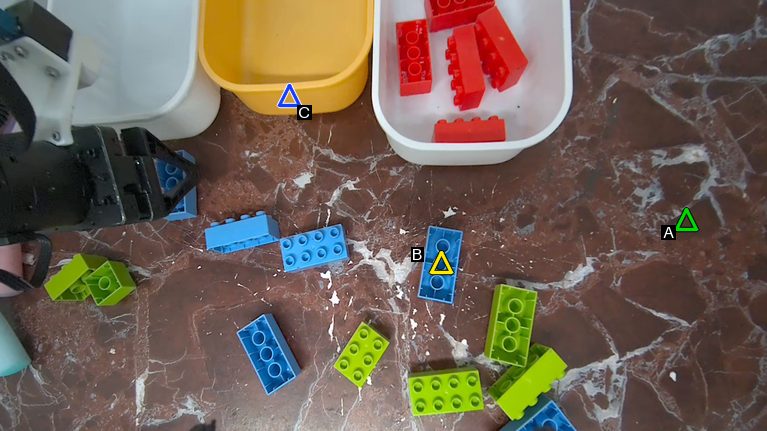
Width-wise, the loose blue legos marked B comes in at 3.3 cm.
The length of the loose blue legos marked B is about 6.5 cm.
